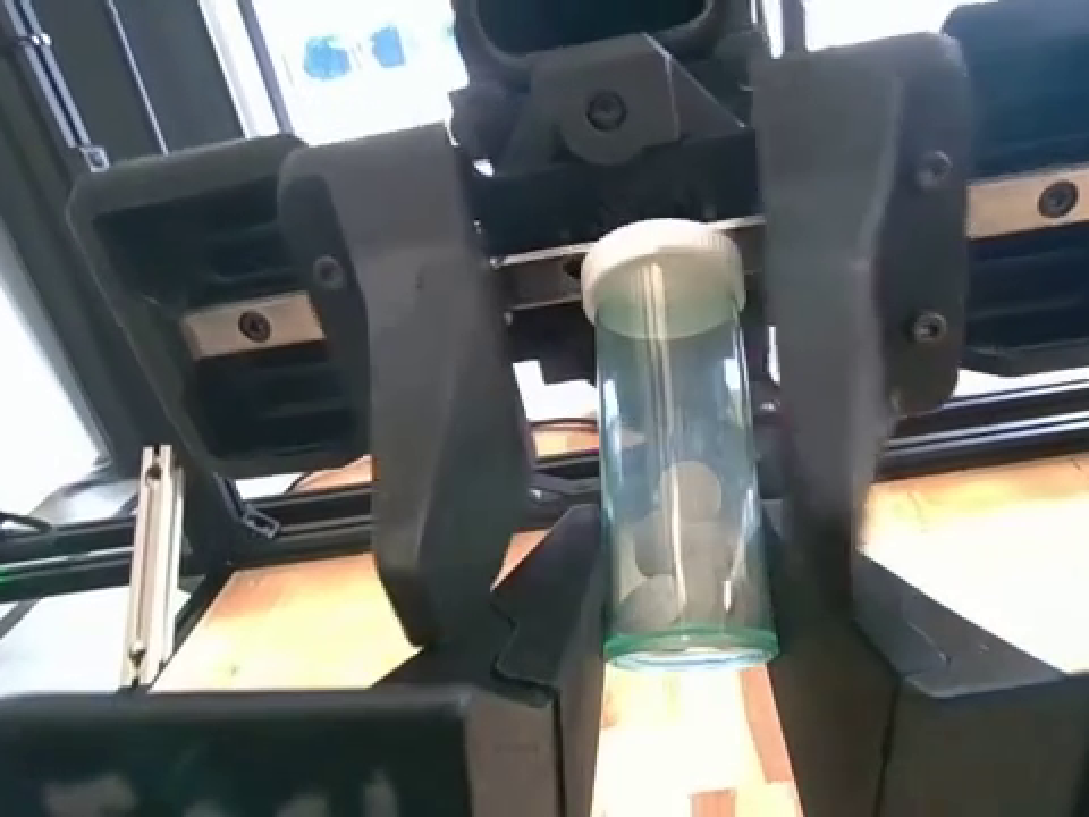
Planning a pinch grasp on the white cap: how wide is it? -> Roughly 2.3 cm.
